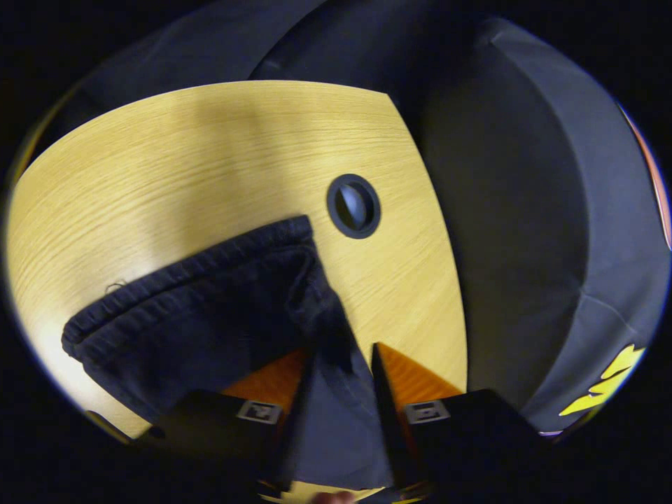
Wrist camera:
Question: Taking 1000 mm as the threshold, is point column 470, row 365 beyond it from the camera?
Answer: no

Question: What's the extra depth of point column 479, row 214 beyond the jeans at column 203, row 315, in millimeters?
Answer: 133 mm

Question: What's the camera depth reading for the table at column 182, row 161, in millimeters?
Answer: 113 mm

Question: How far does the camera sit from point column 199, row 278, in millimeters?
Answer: 116 mm

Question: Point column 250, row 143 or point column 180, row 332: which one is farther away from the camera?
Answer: point column 250, row 143

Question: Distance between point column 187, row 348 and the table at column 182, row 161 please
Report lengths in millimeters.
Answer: 137 mm

